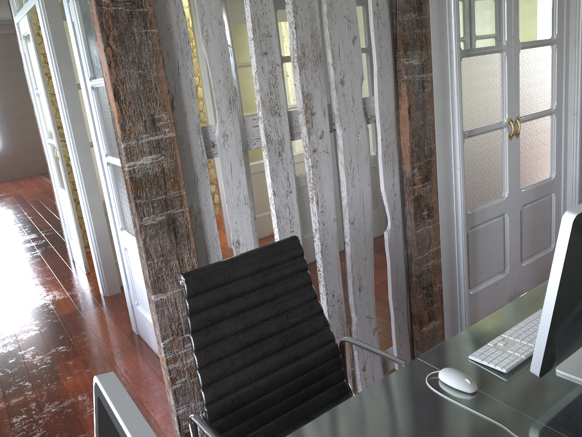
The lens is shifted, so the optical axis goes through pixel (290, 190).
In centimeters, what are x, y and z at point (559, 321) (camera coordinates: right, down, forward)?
(59, 29, 111)

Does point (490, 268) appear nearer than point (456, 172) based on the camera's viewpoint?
No

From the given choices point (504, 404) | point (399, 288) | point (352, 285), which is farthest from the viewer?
point (399, 288)

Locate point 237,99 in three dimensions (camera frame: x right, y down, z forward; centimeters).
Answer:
(-19, -33, 184)

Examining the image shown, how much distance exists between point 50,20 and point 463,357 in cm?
335

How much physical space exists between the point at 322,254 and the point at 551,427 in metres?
1.16

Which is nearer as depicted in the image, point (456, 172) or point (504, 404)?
point (504, 404)

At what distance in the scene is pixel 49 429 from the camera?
244cm

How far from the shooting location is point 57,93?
3568 mm

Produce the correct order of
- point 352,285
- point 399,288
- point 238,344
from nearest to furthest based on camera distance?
point 238,344
point 352,285
point 399,288

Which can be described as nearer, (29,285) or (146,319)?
(146,319)

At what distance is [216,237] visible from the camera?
6.08ft

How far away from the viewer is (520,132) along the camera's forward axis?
2.91 metres

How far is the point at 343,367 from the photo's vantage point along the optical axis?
1749 millimetres

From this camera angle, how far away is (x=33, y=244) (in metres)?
5.49

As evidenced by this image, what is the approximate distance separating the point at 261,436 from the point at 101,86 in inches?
77.3

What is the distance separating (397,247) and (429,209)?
9.7 inches

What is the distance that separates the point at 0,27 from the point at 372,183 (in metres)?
8.64

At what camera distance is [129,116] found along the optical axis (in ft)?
5.16

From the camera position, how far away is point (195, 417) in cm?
138

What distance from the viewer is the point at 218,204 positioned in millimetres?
5797

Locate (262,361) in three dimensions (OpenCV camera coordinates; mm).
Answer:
(-88, 524, 1547)

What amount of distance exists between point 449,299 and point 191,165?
5.29 feet
